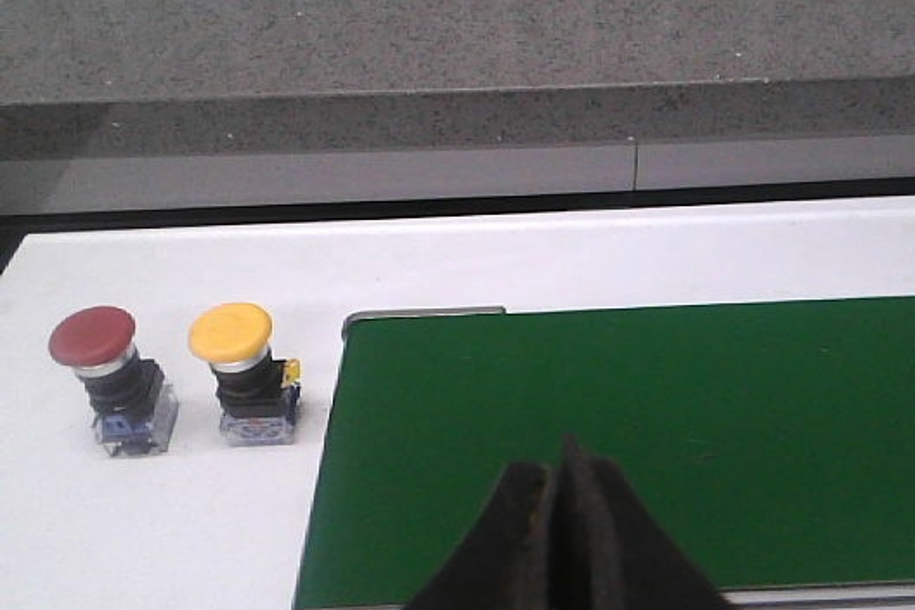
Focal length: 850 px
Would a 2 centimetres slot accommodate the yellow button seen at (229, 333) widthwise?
no
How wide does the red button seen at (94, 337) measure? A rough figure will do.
4 centimetres
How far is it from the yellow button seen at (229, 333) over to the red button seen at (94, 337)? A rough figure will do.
6 centimetres
